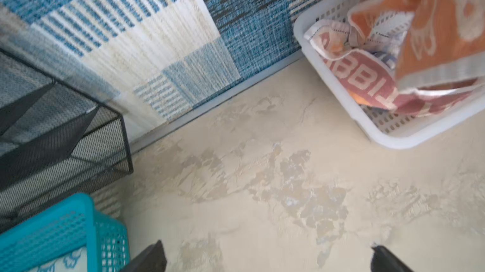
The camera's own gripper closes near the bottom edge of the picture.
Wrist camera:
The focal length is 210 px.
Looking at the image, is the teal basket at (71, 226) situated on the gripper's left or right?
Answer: left
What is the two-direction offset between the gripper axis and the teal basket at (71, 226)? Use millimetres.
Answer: left by 336 millimetres, then down by 206 millimetres
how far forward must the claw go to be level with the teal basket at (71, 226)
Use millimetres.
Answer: 207 millimetres
